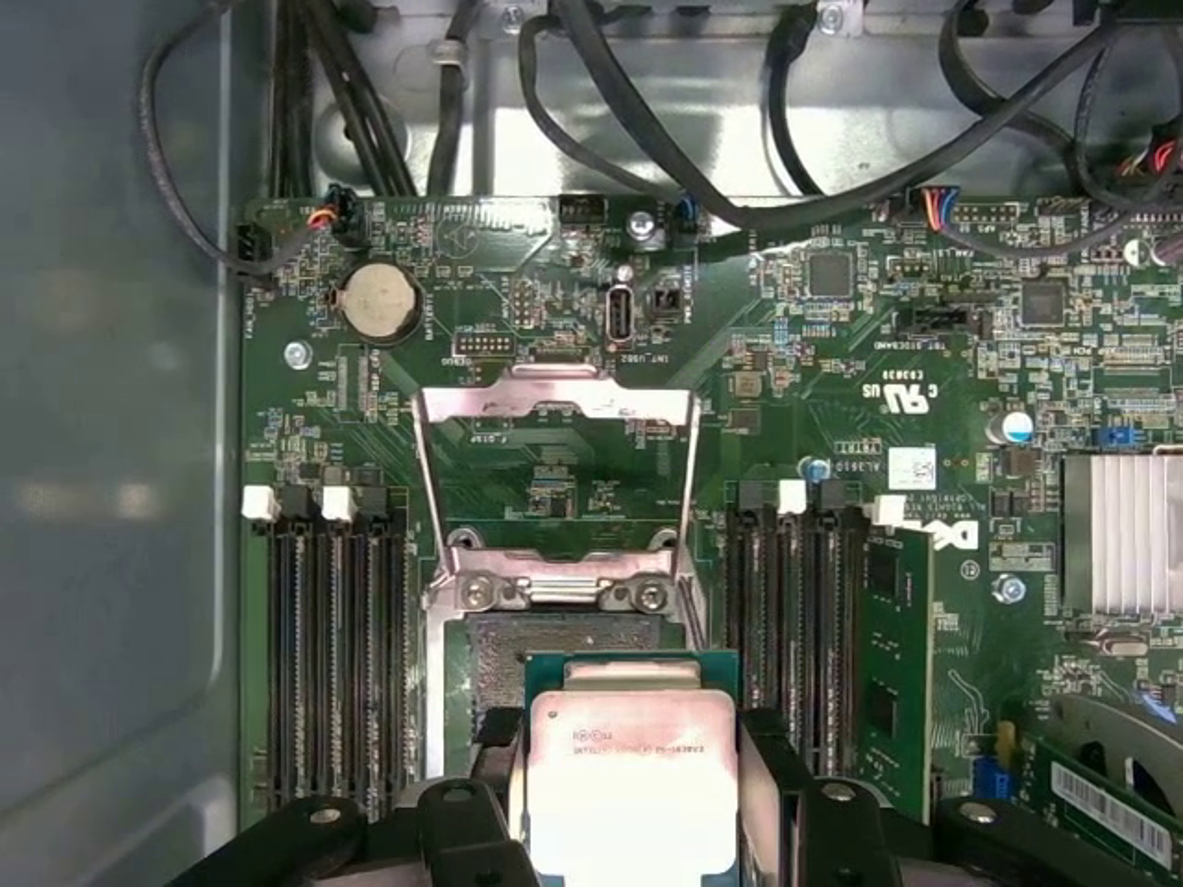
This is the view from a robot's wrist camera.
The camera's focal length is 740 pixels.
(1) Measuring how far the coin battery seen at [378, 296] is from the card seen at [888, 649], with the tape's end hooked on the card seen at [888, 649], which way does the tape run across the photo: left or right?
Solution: left
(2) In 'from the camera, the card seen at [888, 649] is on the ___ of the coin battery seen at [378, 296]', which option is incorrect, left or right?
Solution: left
